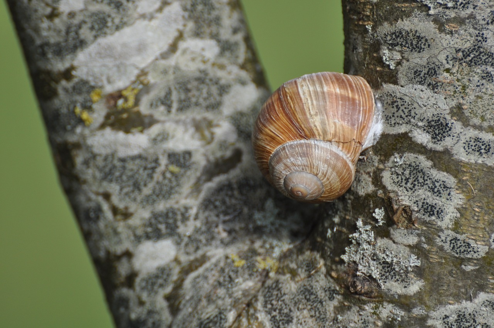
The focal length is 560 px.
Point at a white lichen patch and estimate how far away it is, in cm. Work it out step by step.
Position in the image: (423, 188)
Endpoints: (389, 159), (456, 217)
Size in the image = √((456 - 389)² + (217 - 159)²) = 89 px
Actual size ≈ 2.6 cm
Depth = focal length × actual size / size in the image = 560 × 2.6 / 89 = 16.4 cm
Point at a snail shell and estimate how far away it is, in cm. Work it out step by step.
Position in the image: (315, 134)
Endpoints: (279, 190), (352, 76)
Size in the image = √((352 - 279)² + (190 - 76)²) = 135 px
Actual size ≈ 4.1 cm
Depth = focal length × actual size / size in the image = 560 × 4.1 / 135 = 17.0 cm
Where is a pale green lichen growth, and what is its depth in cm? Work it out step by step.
Position in the image: (383, 261)
Endpoints: (350, 236), (419, 288)
Size in the image = √((419 - 350)² + (288 - 236)²) = 86 px
Actual size ≈ 2.6 cm
Depth = focal length × actual size / size in the image = 560 × 2.6 / 86 = 16.9 cm
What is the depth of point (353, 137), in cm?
16.6
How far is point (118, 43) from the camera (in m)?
0.184
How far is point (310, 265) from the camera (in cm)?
18.7
